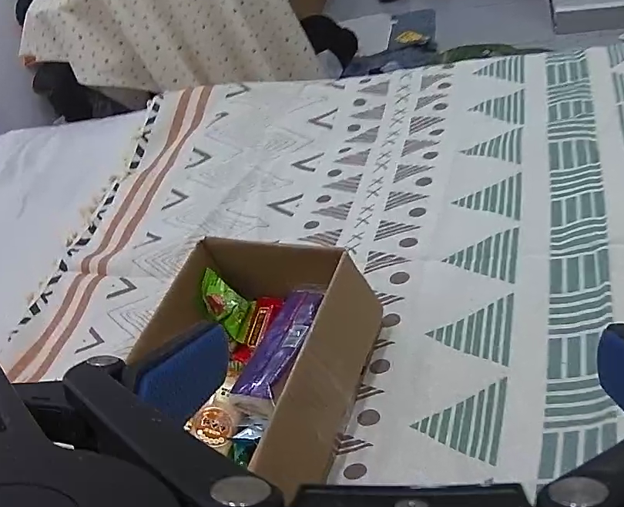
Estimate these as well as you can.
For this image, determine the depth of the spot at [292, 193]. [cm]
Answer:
~70.4 centimeters
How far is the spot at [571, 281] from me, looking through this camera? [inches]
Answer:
~17.8 inches
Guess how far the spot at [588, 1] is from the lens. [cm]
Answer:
~147.6 centimeters
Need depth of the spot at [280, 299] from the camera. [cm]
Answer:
~52.5 centimeters
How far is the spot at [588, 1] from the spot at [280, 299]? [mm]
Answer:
~1510 millimeters
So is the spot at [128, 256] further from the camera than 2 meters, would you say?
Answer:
Nope
